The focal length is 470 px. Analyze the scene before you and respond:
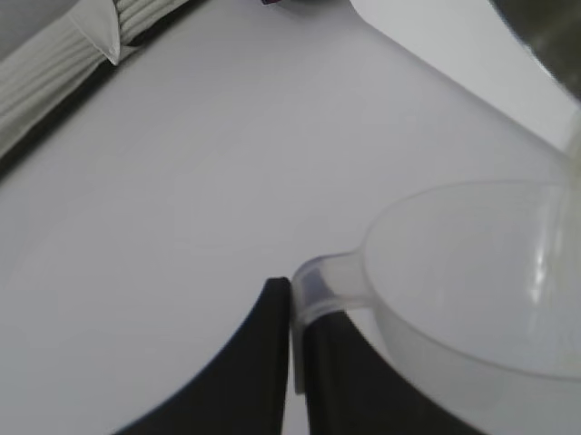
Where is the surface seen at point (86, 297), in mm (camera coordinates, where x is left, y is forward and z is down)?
(269, 605, 119)

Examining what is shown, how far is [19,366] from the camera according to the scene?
569 millimetres

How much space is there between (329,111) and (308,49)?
16.4cm

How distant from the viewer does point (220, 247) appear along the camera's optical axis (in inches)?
23.45

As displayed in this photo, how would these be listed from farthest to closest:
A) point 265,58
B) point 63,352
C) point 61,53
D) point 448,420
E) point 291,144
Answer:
point 61,53 → point 265,58 → point 291,144 → point 63,352 → point 448,420

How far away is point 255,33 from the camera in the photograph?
86.2 cm

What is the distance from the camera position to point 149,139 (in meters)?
0.766

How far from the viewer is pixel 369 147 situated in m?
0.622

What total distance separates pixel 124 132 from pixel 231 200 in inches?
11.05

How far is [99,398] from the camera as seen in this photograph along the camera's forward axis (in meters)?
0.514

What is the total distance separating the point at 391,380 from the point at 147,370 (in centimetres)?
50.3

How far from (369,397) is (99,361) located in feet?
1.805

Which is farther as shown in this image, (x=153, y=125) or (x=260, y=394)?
(x=153, y=125)

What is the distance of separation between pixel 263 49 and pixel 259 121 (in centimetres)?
18.3

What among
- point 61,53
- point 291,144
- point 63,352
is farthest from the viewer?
point 61,53

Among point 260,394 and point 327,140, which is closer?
point 260,394

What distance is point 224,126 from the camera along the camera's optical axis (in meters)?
0.735

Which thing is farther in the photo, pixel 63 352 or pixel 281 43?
pixel 281 43

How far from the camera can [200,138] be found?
0.734m

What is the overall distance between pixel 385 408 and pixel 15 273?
73.0cm

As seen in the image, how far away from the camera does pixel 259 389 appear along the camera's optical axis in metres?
0.072

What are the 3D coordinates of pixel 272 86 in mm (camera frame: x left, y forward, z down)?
(38, 758, -192)

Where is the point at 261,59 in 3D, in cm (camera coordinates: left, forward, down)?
(5.9, 81.0, -25.2)
